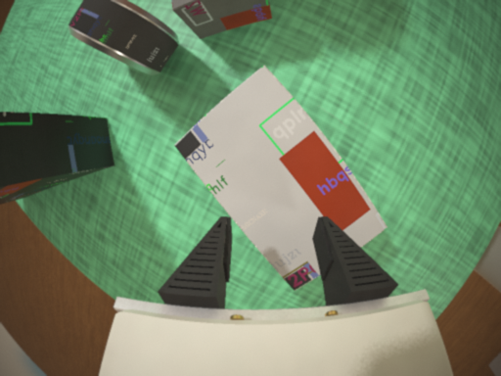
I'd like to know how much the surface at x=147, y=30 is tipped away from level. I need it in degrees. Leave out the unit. 64
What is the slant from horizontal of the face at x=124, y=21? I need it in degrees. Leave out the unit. 42
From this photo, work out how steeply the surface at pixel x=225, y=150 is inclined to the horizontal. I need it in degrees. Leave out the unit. 0
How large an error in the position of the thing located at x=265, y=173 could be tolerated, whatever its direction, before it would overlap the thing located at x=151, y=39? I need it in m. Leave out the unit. 0.052
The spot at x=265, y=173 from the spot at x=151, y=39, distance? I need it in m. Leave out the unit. 0.110
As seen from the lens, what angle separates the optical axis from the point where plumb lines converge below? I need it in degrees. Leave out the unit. 14
